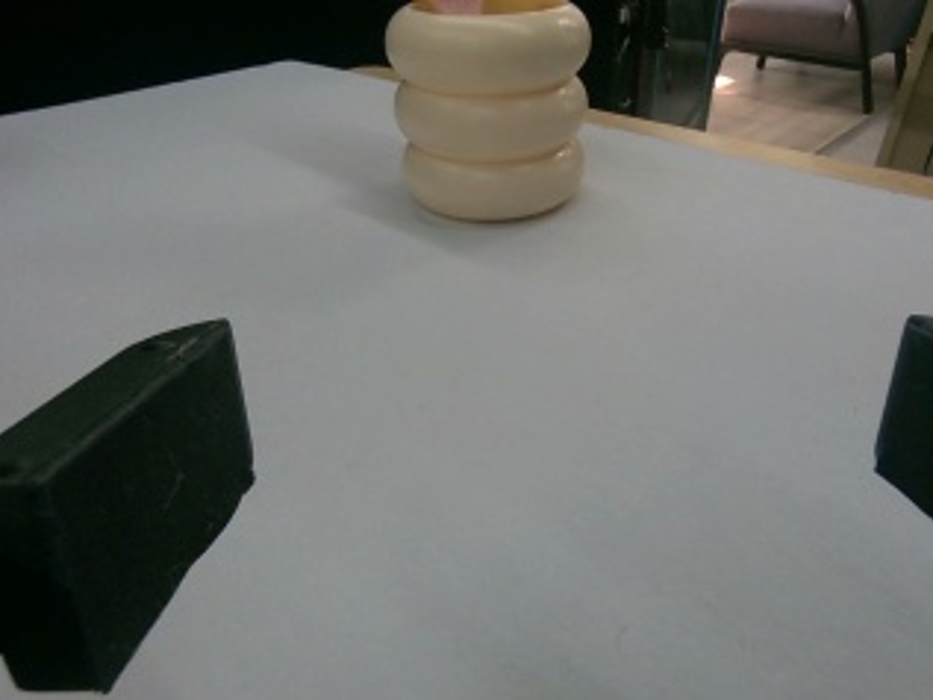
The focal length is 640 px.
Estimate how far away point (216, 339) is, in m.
0.082
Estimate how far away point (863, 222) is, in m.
0.337
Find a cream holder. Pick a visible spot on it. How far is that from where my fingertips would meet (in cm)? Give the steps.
Where the fingertips would meet: pixel (567, 390), depth ≈ 11.2 cm
Cream holder: pixel (490, 95), depth ≈ 30.2 cm
Forward = object depth - fingertip depth = 30.2 - 11.2 = 19.0 cm
Right of the fingertips ≈ -2.1 cm
Down from the fingertips ≈ -12.8 cm
Straight-line distance = √(forward² + right² + down²) = √(19.0² + (-2.1)² + (-12.8)²) = 23.0 cm
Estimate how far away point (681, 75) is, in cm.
181.5
